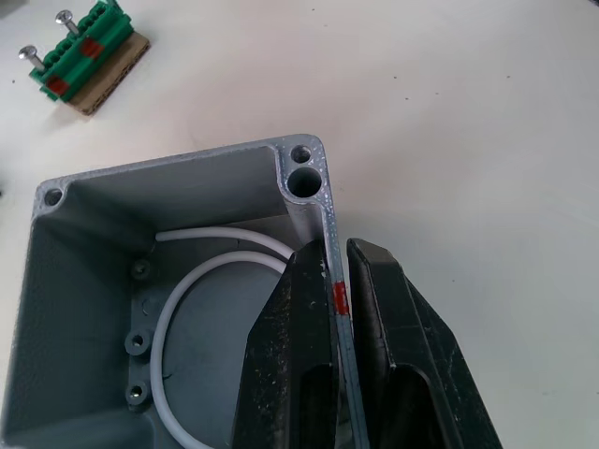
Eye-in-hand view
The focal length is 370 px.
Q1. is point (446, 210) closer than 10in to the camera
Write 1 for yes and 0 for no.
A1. 1

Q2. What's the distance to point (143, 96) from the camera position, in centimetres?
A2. 16.1cm

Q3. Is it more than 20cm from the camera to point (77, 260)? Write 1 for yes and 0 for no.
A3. 0

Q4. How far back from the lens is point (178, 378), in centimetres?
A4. 11.3cm

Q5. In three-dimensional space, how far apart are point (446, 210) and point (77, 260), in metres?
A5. 0.113m

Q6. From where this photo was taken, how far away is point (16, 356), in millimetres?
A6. 80mm

